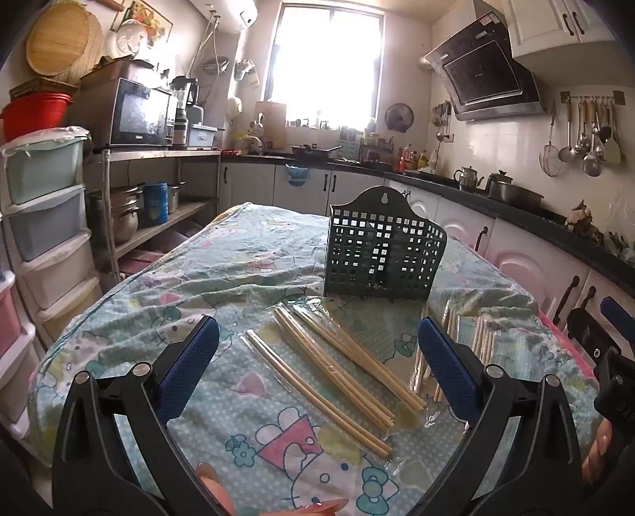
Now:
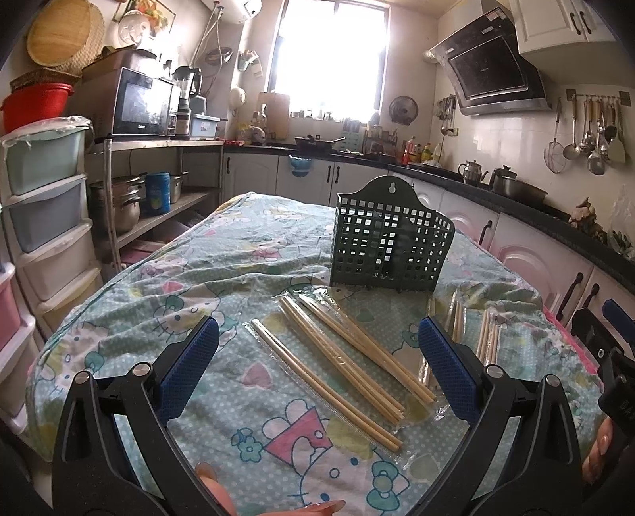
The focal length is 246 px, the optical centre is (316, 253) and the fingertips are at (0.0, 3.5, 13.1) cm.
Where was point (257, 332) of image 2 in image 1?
[252, 342]
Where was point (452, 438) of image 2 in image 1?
[442, 445]
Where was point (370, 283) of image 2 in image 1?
[364, 292]
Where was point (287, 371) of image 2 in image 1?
[281, 380]
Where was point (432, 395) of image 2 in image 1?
[422, 402]
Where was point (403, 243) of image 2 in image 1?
[396, 253]
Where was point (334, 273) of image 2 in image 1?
[327, 283]
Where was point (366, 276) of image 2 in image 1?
[360, 286]
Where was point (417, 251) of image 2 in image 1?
[410, 260]
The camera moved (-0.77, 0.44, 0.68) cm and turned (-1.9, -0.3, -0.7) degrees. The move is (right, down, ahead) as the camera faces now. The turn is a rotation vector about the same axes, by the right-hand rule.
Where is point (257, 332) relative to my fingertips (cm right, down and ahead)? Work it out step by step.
Same point in image 1: (252, 342)
Lens distortion: small
Without the rotation = (252, 342) rotated by (1.9, 0.3, 0.7) degrees = (253, 332)
Parallax in x = 253 − 257 = -4 px, too small to triangulate
Estimated depth ≈ 24.3 cm
Right of the camera ≈ -6.2 cm
Down from the camera ≈ 8.3 cm
From the fingertips = (right, down, depth) − fingertips = (-6.2, 8.3, 24.3) − (0.0, 3.5, 13.1) = (-6.2, 4.8, 11.2) cm
Between the fingers? no
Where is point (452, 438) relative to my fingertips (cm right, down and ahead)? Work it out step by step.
Same point in image 1: (442, 445)
Lens distortion: too large to triangulate
Estimated depth ≈ 13.9 cm
Right of the camera ≈ 11.5 cm
Down from the camera ≈ 15.7 cm
From the fingertips = (right, down, depth) − fingertips = (11.5, 15.7, 13.9) − (0.0, 3.5, 13.1) = (11.5, 12.2, 0.8) cm
Between the fingers? no
